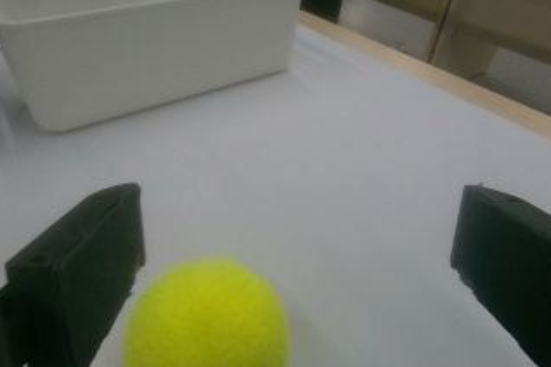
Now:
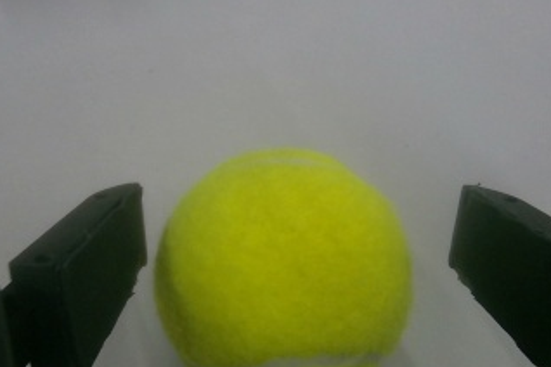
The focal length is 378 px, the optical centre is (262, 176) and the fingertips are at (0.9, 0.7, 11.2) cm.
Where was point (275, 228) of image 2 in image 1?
[193, 302]
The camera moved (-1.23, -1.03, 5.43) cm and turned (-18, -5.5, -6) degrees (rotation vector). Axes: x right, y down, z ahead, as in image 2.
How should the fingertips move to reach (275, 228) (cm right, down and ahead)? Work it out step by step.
Match in image 1: (193, 302)
Lens distortion: small
Without the rotation = (193, 302) rotated by (18, 5.5, 6) degrees = (227, 173)
Disparity in y = 173 - 228 = -55 px
Pixels from centre = 173 - 176 = -3 px
Depth = (focal length * move down - pixels from centre * move ahead) / disparity = (378 * (-1.03) - (-3) * 5.43) / (-55) = (-389.34 - (-16.29)) / (-55) = -373.05 / (-55) = 6.8 cm
Right of the camera = (x - centre x) * depth / focal length = (275 - 262) * 6.8 / 378 = 0.2 cm
Down from the camera = (y - centre y) * depth / focal length = (228 - 176) * 6.8 / 378 = 0.9 cm
Offset = (right, down, depth) - fingertips = (0.2, 0.9, 6.8) - (0.9, 0.7, 11.2) = (-0.7, 0.2, -4.4) cm
Between the fingers? maybe
